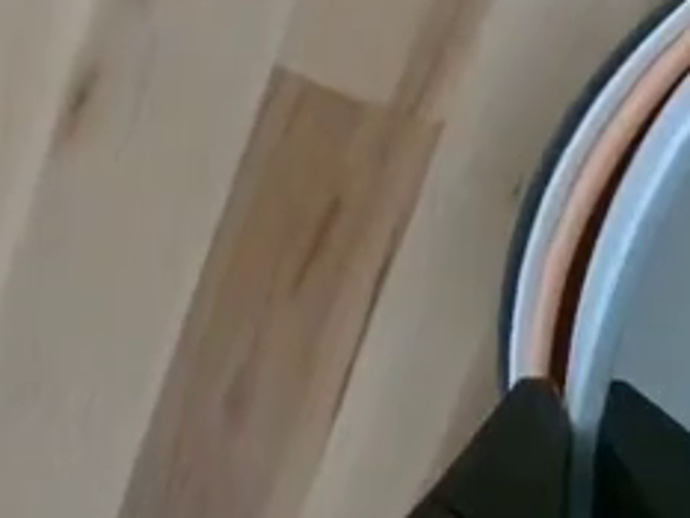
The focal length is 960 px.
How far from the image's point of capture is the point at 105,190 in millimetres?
247

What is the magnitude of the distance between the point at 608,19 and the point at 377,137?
0.210 feet

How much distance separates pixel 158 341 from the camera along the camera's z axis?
0.253 metres

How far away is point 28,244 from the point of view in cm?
25.1

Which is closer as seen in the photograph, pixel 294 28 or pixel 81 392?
pixel 294 28

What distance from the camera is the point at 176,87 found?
24.1 centimetres

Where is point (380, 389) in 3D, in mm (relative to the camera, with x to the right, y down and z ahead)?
(10, 34, 250)

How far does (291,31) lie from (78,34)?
50 mm

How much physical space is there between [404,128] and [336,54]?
2.4 centimetres

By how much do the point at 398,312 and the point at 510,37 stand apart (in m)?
0.074

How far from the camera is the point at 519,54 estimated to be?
0.762 feet

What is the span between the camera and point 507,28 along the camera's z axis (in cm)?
23.2

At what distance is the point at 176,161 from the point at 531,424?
0.170 metres

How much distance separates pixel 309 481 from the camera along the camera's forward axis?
0.256 m

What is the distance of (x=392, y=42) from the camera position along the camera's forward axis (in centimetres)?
23.5

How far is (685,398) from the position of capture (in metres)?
0.114

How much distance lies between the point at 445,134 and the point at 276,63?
44 millimetres

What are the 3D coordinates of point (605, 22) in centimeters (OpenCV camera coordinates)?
(6.4, -5.8, 22.9)

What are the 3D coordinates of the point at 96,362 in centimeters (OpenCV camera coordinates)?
(-6.1, 2.6, 25.5)
